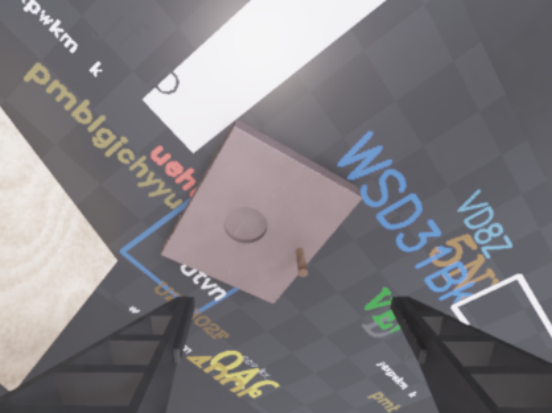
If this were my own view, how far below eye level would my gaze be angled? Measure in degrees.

59

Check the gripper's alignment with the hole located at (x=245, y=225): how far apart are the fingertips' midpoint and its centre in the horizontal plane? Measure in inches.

1.5

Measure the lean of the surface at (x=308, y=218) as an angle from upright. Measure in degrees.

90

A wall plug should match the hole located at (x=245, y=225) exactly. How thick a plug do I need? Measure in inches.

1.1

